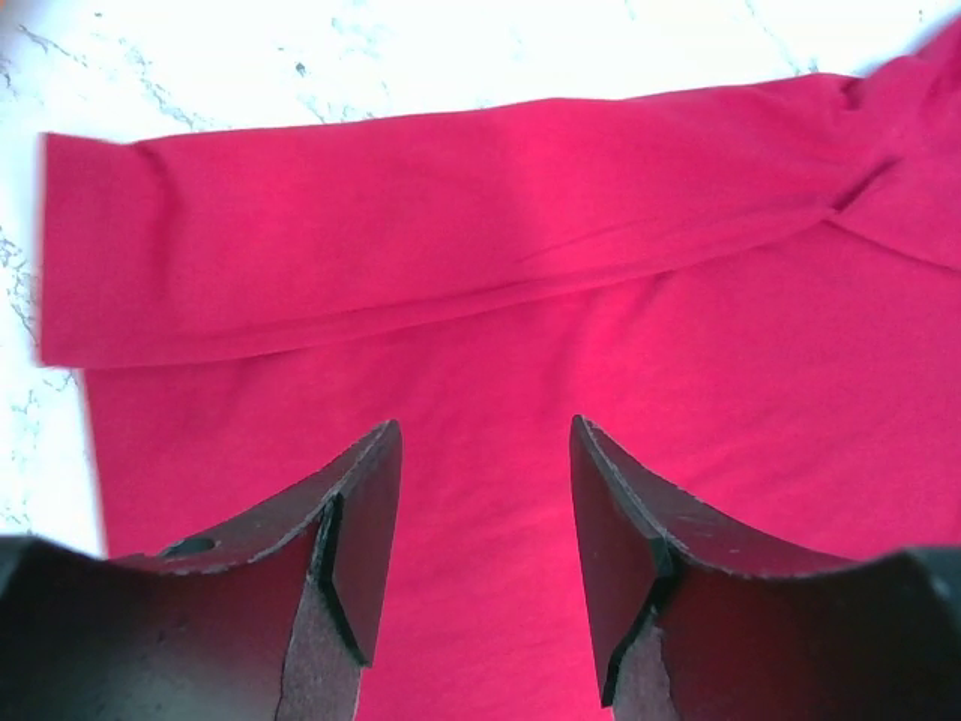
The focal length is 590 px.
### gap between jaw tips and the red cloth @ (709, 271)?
My estimate: 23.0cm.

